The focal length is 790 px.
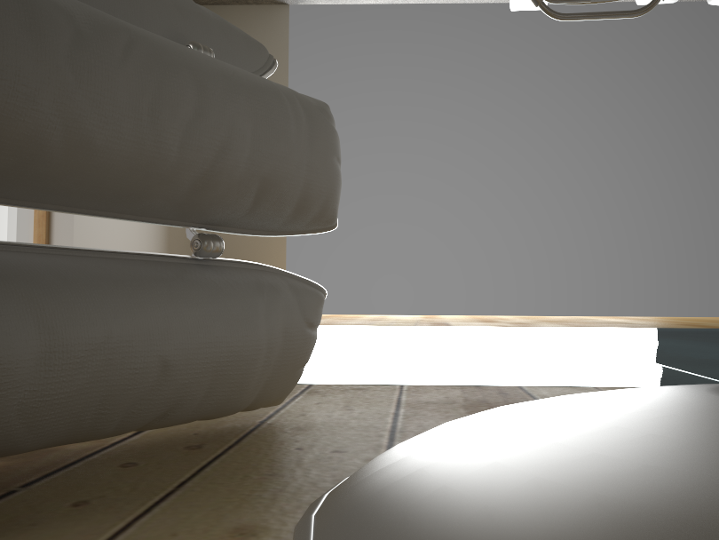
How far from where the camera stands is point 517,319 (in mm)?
4896

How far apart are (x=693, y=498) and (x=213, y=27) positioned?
0.59 m

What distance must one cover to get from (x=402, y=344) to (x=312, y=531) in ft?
5.47

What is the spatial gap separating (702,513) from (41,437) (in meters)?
0.38

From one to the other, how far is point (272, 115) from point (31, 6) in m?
0.21

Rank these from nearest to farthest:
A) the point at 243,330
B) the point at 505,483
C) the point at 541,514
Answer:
the point at 541,514 < the point at 505,483 < the point at 243,330

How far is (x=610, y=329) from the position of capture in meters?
3.20

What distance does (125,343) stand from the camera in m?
0.51

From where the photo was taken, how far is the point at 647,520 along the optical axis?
250 mm

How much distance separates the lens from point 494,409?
0.47 m

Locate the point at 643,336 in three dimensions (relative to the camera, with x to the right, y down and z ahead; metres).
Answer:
(0.93, 0.22, 2.55)

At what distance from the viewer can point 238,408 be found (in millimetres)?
642

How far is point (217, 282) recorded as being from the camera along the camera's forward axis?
0.62 meters

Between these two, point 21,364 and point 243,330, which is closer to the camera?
point 21,364

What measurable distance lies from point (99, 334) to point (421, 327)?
2.87 metres

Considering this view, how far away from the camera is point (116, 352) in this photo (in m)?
0.50

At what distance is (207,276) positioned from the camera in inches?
24.5

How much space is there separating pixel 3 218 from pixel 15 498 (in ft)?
11.9

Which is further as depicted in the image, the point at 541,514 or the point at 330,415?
the point at 330,415

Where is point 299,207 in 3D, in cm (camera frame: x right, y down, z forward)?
(-5, -5, 67)

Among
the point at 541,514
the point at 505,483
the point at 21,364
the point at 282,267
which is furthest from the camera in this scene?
the point at 282,267

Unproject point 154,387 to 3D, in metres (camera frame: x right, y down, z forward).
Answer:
(-0.14, 0.08, 0.54)

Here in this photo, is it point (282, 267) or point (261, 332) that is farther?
point (282, 267)
